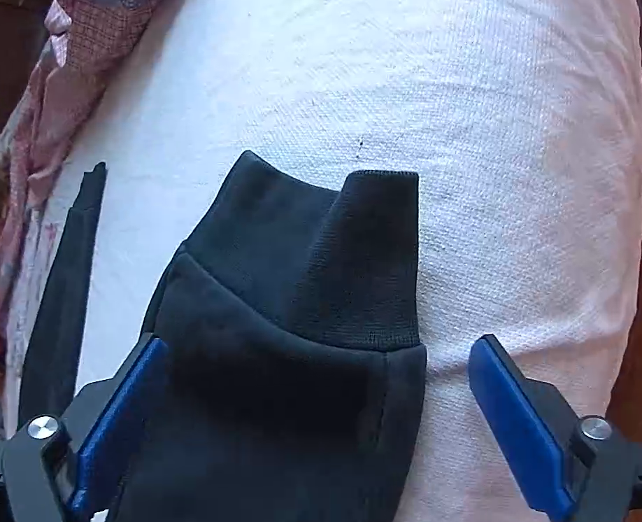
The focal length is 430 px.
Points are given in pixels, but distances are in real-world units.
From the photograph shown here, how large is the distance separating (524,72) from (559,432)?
0.110 metres

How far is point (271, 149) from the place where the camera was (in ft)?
0.589

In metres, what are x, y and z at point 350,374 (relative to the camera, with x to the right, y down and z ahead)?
(0.009, 0.034, 0.128)

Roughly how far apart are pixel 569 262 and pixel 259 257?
11.0 cm

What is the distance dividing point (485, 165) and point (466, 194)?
1.1 centimetres

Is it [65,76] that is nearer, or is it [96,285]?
[96,285]

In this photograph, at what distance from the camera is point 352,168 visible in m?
0.147

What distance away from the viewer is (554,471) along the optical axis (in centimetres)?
6.7

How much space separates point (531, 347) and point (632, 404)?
0.483 metres

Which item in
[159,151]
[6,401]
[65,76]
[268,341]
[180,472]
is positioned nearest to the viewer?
[268,341]

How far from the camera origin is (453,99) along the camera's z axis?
0.130m

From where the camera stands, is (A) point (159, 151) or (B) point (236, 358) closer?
(B) point (236, 358)

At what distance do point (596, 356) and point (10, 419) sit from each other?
1.313 metres

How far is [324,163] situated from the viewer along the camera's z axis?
0.514ft

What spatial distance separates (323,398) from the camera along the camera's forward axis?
134 mm

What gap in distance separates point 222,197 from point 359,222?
0.259ft

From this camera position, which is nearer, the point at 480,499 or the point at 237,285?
the point at 480,499

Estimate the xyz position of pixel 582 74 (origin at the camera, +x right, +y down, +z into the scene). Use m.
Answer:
(0.094, -0.065, 0.124)

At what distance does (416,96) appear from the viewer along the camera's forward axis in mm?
137

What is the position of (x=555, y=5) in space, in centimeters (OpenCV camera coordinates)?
(8.7, -9.2, 12.3)

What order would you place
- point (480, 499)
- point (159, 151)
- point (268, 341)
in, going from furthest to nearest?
point (159, 151) > point (268, 341) > point (480, 499)

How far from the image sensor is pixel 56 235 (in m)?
0.611

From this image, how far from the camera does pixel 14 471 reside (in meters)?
0.058
